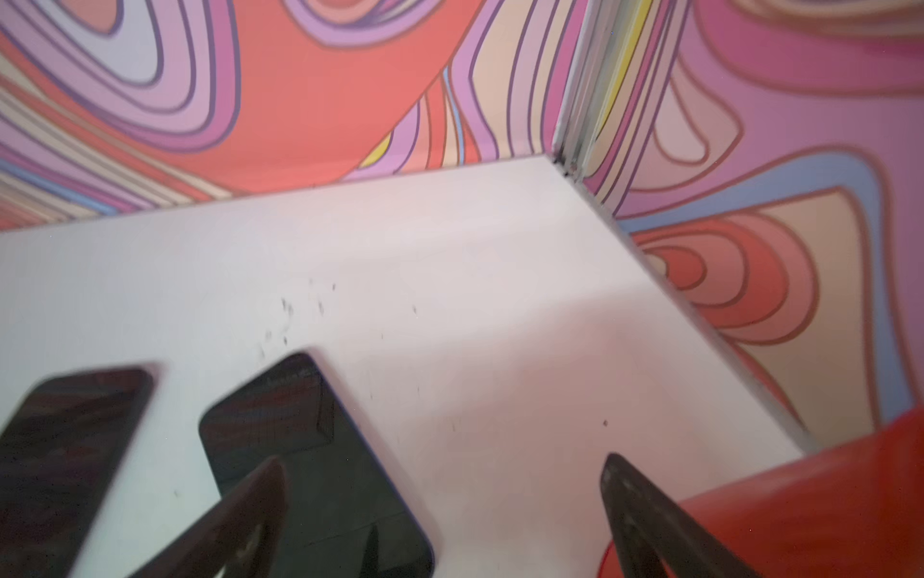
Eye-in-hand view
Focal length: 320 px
### Is the black phone at (72, 426) sitting left or right of the fingertips?
left

### How much more must the gripper move forward for its fingers to be level with the black phone at (72, 426)? Round it.
7 cm

